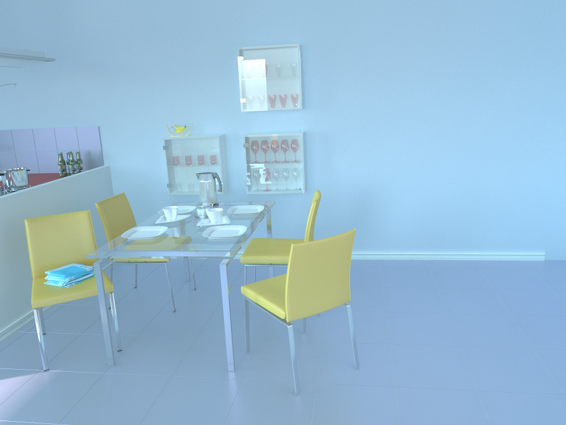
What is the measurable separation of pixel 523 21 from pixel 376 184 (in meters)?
1.48

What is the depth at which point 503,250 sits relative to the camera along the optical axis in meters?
3.72

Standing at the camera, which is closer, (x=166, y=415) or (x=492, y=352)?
(x=166, y=415)

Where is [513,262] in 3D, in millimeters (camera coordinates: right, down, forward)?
(1723, 374, 3668)

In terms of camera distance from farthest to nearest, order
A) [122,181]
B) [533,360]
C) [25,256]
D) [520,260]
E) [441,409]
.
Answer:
[122,181]
[520,260]
[25,256]
[533,360]
[441,409]

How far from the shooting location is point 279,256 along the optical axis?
9.49 ft

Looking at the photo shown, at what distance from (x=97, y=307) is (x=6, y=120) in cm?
196

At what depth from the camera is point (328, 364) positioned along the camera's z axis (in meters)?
2.41

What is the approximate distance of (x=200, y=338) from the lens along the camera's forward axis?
2.73 meters

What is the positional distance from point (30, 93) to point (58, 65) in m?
0.35

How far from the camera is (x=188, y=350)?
2.62m

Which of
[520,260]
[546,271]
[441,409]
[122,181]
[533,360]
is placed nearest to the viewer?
[441,409]

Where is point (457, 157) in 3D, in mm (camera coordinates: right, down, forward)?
(1284, -405, 3609)

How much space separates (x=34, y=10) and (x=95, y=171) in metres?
1.34

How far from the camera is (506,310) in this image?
2.90 m

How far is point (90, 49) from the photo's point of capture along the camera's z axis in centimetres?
383

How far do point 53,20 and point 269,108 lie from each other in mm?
1862

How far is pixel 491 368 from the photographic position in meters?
2.32

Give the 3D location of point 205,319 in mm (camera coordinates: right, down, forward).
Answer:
(-471, 648, 2972)

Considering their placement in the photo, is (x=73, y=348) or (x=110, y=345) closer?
(x=110, y=345)

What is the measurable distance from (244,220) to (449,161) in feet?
5.53

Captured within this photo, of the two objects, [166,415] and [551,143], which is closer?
[166,415]

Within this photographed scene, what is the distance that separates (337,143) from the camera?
3.72 metres
